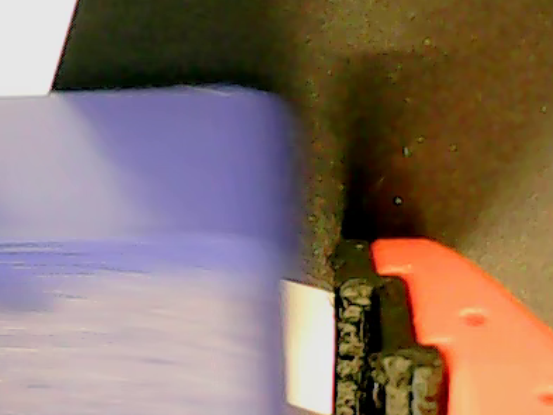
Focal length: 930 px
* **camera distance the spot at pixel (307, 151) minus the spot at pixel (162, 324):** 3 centimeters
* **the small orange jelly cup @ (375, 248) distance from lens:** Not in view
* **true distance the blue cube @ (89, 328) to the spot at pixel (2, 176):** 2 centimeters
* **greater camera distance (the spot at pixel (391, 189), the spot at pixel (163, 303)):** The spot at pixel (391, 189)
